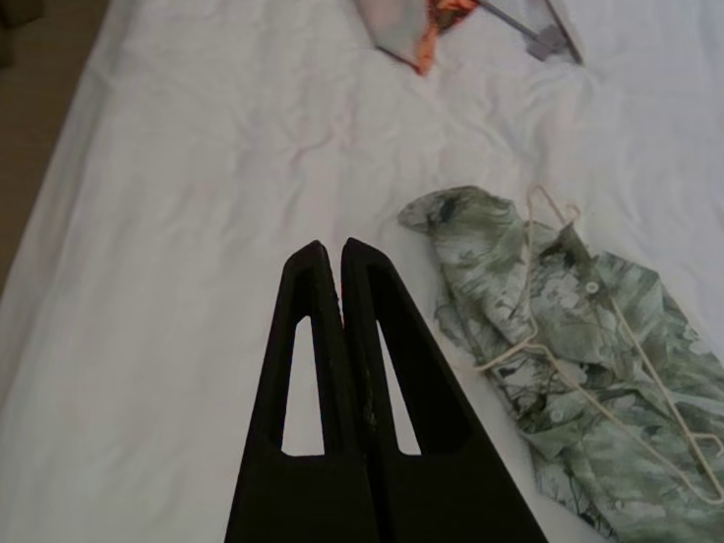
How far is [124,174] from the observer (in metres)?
0.744

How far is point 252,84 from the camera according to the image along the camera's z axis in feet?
2.741

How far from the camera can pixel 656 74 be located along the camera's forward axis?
3.108 feet

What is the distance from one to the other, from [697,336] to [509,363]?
234 millimetres

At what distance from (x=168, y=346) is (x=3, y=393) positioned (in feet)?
0.580

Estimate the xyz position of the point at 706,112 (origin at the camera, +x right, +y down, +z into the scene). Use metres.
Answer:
(0.458, -0.213, 0.928)

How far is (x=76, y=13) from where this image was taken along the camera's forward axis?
1.785 meters

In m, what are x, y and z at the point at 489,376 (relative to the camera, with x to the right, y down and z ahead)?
(0.134, 0.114, 0.708)

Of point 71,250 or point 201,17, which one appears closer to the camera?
point 71,250

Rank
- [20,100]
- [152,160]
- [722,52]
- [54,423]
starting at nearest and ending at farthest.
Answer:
[54,423] < [152,160] < [722,52] < [20,100]

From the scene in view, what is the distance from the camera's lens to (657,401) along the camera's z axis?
2.283 ft

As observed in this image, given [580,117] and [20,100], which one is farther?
[20,100]

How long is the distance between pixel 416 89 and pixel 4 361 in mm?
615

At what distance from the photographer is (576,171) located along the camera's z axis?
855 millimetres

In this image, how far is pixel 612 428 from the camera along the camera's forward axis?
2.237ft

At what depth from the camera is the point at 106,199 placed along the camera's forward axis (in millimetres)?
726

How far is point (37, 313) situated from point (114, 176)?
0.623 feet

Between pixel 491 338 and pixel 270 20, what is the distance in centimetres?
53.0

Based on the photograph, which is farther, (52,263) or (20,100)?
(20,100)

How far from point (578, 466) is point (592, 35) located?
0.620 metres

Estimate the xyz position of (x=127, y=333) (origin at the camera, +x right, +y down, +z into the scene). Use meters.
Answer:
(-0.255, 0.068, 0.663)

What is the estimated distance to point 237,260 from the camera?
0.725 metres

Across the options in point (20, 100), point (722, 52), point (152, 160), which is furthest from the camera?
point (20, 100)
